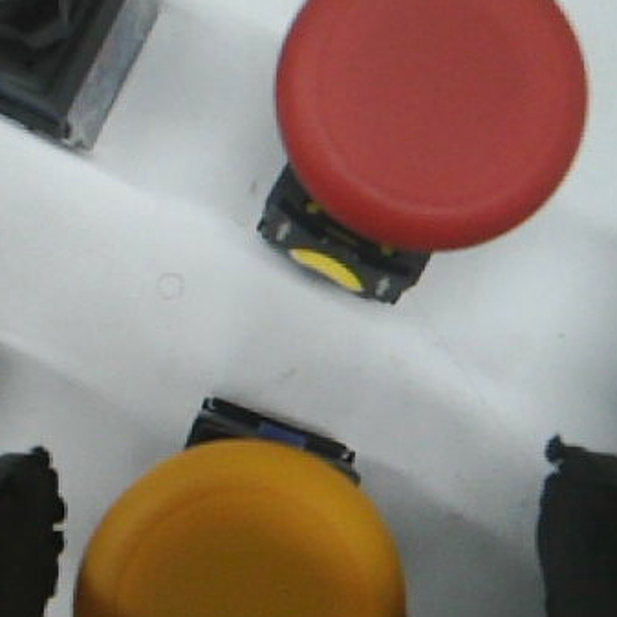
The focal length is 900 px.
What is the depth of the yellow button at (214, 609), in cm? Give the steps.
Physical size ≈ 3.8 cm
Edges: (75, 609), (403, 609)
Apparent size = 403 − 75 = 328 px
Depth = focal length × physical size ÷ apparent size = 900 × 3.8 ÷ 328 = 10.4 cm
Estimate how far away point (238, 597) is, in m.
0.101
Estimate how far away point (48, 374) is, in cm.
17.6
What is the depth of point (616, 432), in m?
0.182
